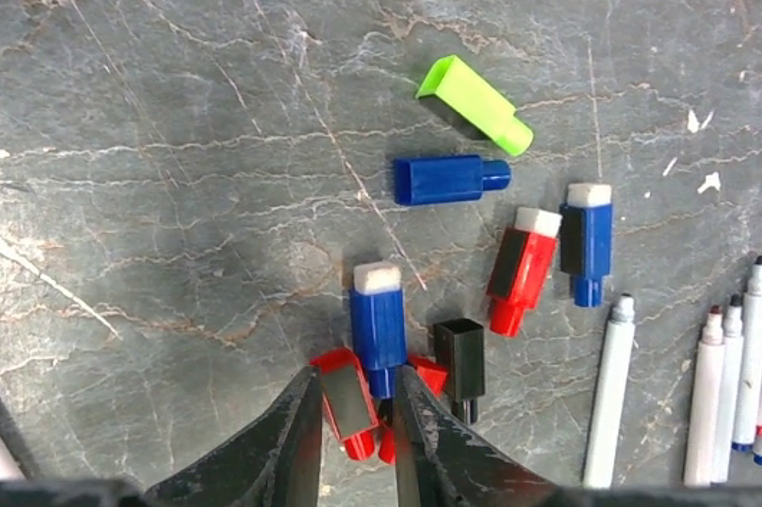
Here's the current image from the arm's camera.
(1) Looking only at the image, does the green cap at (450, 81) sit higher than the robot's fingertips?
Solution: Yes.
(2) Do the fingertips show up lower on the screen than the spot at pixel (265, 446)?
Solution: No.
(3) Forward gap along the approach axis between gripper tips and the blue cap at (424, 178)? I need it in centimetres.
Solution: Still 4.4 centimetres.
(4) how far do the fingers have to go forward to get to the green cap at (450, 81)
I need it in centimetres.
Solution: About 6.0 centimetres along the axis.
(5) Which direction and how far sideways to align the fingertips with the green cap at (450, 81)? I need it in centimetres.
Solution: From here, 2.5 centimetres to the right.
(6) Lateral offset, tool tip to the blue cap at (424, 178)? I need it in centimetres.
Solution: Close to 1.9 centimetres to the right.
